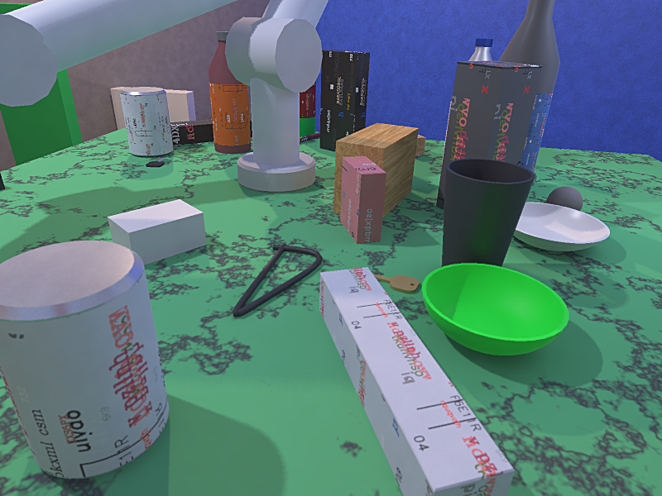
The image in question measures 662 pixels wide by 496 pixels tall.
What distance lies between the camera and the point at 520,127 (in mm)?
543

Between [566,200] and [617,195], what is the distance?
0.610ft

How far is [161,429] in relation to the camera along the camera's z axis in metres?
0.264

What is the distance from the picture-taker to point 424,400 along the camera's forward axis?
9.74 inches

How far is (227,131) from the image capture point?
80.9 cm

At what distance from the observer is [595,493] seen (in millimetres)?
242

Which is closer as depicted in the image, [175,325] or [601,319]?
[175,325]

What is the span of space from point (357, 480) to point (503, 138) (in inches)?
16.99

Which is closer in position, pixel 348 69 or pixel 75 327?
pixel 75 327

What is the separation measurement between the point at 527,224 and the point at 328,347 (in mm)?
345

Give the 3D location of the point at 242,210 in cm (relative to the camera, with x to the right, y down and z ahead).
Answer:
(-11.5, -4.9, 58.5)

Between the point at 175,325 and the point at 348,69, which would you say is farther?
the point at 348,69

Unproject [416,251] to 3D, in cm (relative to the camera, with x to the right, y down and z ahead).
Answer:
(9.5, 0.4, 49.5)

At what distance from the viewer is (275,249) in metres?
0.483

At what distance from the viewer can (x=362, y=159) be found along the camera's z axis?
52.0 cm

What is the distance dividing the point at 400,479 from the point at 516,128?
0.443m

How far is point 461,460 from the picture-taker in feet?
0.703
